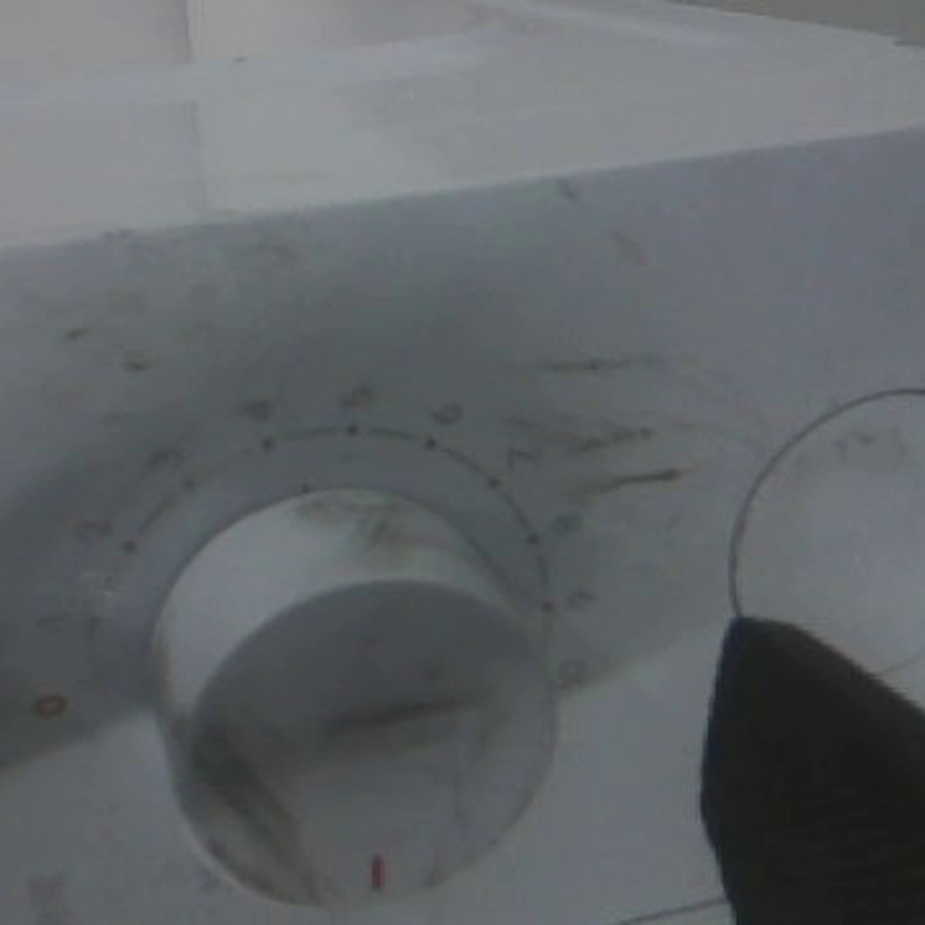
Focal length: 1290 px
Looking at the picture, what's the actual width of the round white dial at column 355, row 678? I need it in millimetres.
It's about 36mm across.
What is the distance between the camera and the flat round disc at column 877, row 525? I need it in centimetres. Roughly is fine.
It's roughly 14cm from the lens.
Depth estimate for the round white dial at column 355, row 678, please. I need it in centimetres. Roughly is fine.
I'd say 12cm.
